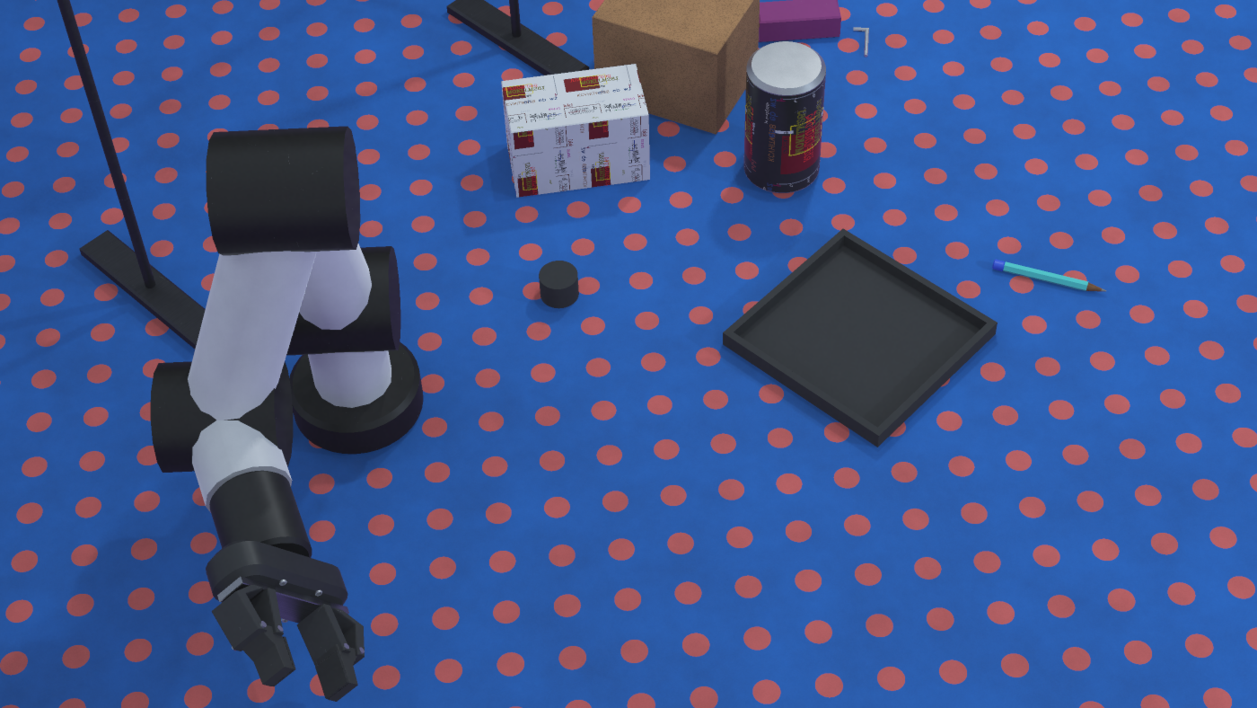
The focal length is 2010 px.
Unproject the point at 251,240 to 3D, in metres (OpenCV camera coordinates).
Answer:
(-0.236, -0.071, 1.260)

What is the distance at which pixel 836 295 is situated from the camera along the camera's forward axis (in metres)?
1.661

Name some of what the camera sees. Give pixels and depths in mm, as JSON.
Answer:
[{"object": "box", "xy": [681, 53], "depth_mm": 1737}, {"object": "block", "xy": [798, 20], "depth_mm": 1852}]

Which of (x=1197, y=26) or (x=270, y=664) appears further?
(x=1197, y=26)

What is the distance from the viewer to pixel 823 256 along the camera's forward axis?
167.9 cm

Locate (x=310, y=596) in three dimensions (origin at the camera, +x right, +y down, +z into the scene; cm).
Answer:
(-21.2, 16.1, 134.0)

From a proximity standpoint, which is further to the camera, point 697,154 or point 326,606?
point 697,154

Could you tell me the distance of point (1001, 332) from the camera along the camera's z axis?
1.634 m

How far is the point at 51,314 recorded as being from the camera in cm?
167.2

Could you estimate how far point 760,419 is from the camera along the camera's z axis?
158.2 centimetres

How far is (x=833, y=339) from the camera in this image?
1630mm

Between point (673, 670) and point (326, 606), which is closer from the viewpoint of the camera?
point (326, 606)

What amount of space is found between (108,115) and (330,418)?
0.456 m

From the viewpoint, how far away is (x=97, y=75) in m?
1.862

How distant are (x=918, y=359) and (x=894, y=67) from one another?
35.2 centimetres

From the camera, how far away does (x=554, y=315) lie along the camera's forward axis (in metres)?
1.658

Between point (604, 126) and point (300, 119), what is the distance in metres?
0.301

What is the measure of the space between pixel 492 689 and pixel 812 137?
55.9cm
